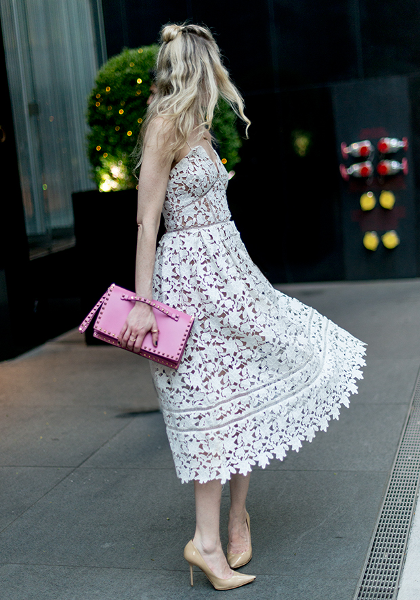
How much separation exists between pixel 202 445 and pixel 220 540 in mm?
561

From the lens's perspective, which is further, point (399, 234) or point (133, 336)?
point (399, 234)

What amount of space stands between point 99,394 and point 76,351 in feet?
4.34

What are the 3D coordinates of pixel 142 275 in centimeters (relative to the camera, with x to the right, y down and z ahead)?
(-23, -8, 233)

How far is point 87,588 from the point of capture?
2547mm

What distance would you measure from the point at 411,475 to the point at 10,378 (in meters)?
3.31

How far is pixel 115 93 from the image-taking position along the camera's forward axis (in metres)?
5.06

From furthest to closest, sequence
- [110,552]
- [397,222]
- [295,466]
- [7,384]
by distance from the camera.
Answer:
[397,222], [7,384], [295,466], [110,552]

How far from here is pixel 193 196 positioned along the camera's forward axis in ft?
7.82

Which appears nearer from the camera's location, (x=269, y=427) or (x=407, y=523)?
(x=269, y=427)

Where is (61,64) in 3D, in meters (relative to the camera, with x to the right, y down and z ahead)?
(-1.56, -2.47, 7.27)

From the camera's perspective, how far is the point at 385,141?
7.54 meters

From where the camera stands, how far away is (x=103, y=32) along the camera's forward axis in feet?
26.1

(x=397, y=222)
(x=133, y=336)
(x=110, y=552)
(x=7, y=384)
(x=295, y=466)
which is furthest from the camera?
(x=397, y=222)

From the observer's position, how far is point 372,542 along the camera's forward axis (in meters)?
2.73

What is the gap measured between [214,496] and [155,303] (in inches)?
28.1

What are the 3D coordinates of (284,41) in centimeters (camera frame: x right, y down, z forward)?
(83, -287, 770)

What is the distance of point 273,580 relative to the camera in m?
2.52

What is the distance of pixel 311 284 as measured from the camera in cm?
814

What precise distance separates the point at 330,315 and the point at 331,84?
279 cm

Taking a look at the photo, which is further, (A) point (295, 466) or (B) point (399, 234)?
(B) point (399, 234)

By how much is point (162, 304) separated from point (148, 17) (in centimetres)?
633

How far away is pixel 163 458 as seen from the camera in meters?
3.73
